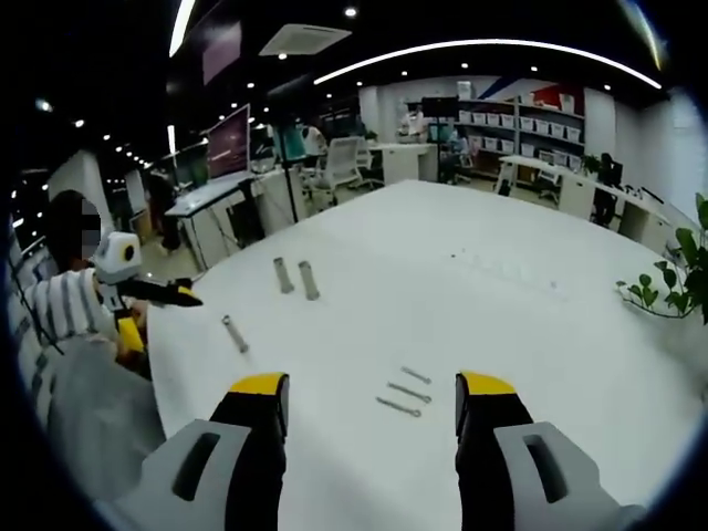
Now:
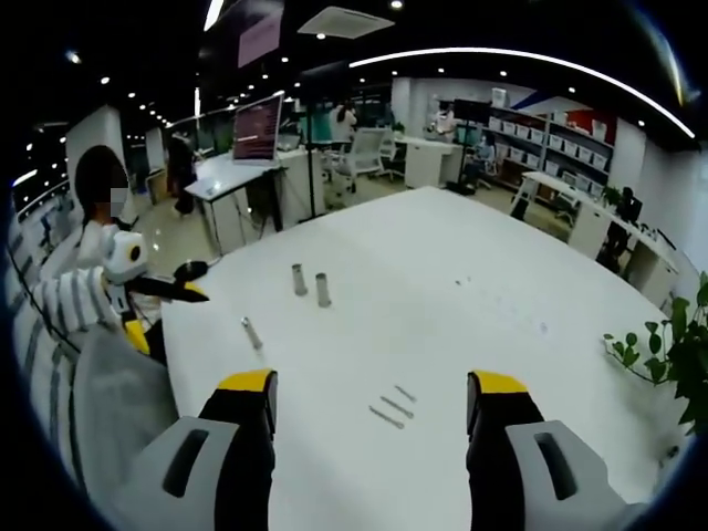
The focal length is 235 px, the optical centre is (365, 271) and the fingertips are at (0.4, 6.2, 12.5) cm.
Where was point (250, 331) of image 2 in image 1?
[233, 332]
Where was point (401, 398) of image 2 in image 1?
[412, 381]
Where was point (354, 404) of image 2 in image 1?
[358, 396]
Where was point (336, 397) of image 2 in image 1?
[336, 391]
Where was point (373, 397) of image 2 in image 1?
[379, 386]
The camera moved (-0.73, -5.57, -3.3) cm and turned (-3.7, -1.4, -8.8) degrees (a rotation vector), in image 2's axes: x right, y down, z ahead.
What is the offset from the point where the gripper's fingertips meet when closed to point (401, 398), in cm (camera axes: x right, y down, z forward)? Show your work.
Same point in image 1: (412, 381)
Lens distortion: too large to triangulate
Depth by eye ≈ 28.8 cm
Right of the camera ≈ 5.0 cm
Down from the camera ≈ 17.5 cm
From the fingertips = (right, down, depth) - fingertips = (5.0, 17.5, 28.8) - (0.4, 6.2, 12.5) = (4.6, 11.3, 16.3) cm
Would the fingertips close on that exact spot? no
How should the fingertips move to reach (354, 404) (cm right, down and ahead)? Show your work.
Same point in image 1: (358, 396)
Lens distortion: too large to triangulate
Depth by eye ≈ 28.0 cm
Right of the camera ≈ -1.4 cm
Down from the camera ≈ 17.9 cm
From the fingertips = (right, down, depth) - fingertips = (-1.4, 17.9, 28.0) - (0.4, 6.2, 12.5) = (-1.8, 11.7, 15.5) cm
Would the fingertips close on that exact spot? no
